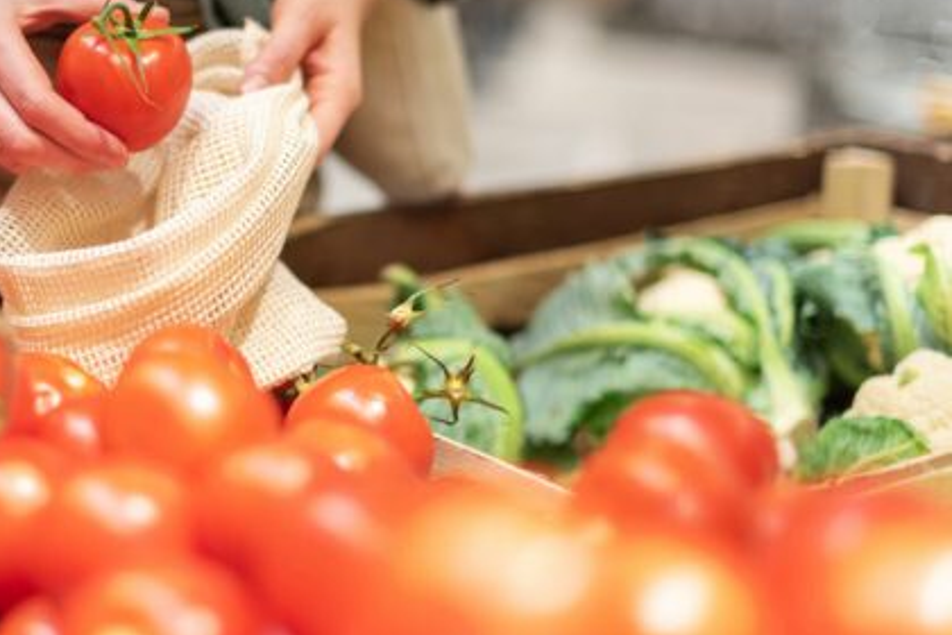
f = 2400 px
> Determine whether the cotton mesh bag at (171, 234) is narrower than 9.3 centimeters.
no
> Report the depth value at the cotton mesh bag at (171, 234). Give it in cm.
~126 centimeters
